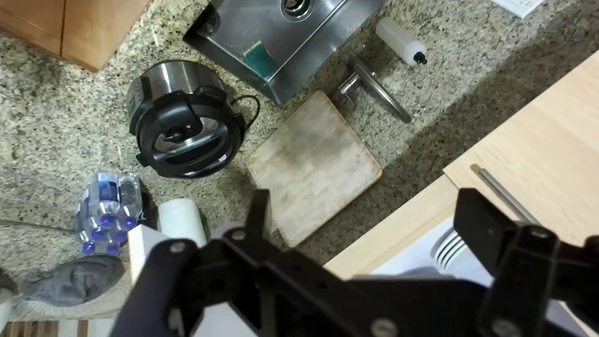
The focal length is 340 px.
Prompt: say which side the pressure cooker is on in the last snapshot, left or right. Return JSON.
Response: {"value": "left"}

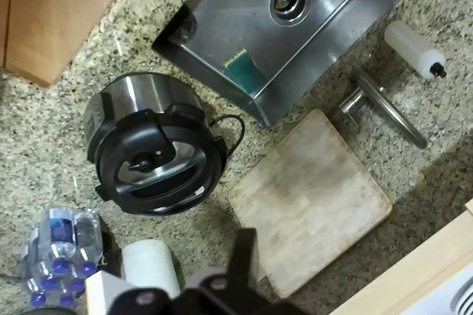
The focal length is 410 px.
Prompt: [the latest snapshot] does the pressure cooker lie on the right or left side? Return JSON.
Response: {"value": "left"}

